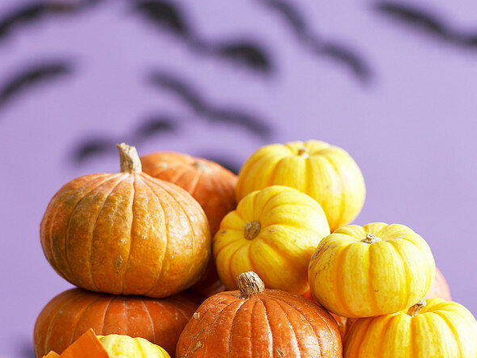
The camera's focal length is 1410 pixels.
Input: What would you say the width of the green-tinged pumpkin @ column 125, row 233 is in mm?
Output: It measures about 105 mm.
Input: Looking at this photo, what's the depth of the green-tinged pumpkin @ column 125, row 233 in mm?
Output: Estimated at 1002 mm.
